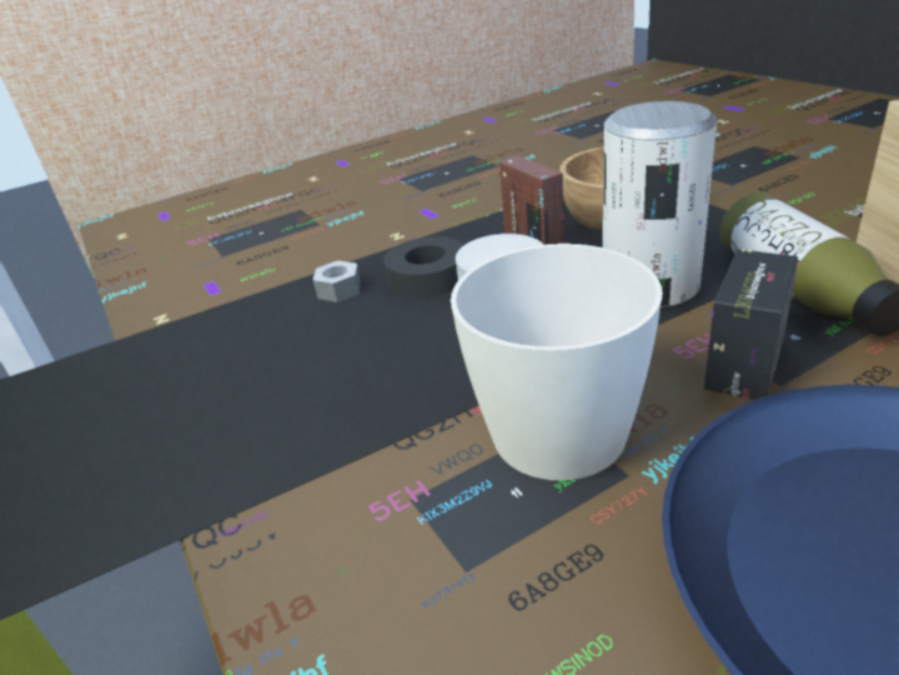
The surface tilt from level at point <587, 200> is 85 deg.
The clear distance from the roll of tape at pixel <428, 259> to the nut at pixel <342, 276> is 2.2 cm.
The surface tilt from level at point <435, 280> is 90 deg.
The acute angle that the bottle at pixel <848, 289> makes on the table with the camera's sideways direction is 77 deg.
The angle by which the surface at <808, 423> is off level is 30 deg.
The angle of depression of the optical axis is 33 deg.
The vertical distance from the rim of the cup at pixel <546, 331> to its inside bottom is 8.0 cm.
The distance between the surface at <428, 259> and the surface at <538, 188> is 11.3 cm.
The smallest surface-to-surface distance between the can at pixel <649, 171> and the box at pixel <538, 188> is 3.5 cm.
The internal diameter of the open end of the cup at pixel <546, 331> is 9.3 cm.
